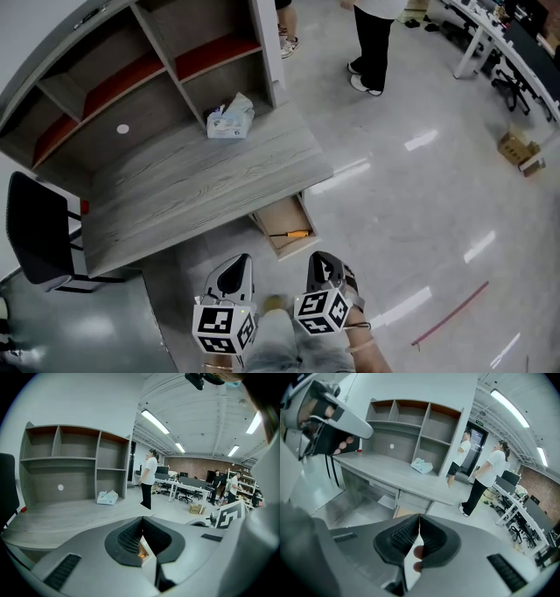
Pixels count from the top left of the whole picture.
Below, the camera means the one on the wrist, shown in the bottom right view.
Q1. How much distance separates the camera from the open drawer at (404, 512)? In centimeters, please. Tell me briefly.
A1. From where the picture was taken, the open drawer at (404, 512) is about 51.6cm away.

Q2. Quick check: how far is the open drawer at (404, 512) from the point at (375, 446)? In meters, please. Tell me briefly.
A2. Taking depth into account, the open drawer at (404, 512) and the point at (375, 446) are 0.803m apart.

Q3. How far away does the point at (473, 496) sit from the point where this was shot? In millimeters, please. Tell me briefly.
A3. The point at (473, 496) appears at a camera distance of 1118mm.

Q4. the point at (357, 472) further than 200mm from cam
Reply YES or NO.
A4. YES.

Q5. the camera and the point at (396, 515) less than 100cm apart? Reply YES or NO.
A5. YES.

